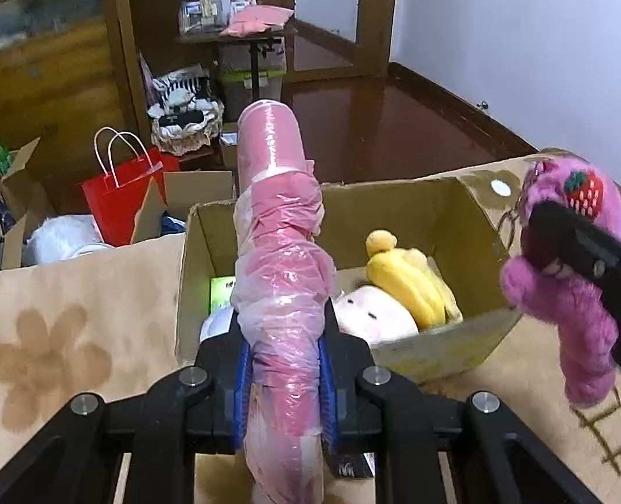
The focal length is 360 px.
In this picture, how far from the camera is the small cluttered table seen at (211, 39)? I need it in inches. 35.2
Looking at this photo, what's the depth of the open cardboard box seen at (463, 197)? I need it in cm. 30.0
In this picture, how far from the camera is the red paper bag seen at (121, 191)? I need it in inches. 27.4
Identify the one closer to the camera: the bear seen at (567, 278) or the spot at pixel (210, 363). spot at pixel (210, 363)
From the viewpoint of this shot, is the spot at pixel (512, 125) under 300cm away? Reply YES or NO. YES.
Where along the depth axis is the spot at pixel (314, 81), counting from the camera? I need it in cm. 193.6
